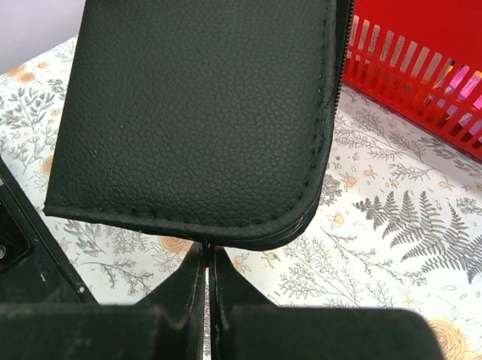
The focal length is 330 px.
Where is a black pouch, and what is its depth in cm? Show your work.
Location: (196, 126)
Edge pixels: (69, 86), (332, 131)
Size in pixels = √((332 − 69)² + (131 − 86)²) = 267 px
Actual size ≈ 8.7 cm
Distance = focal length × actual size / size in pixels = 330 × 8.7 / 267 = 10.8 cm
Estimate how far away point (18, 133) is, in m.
0.505
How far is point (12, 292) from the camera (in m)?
0.379
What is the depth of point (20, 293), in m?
0.378
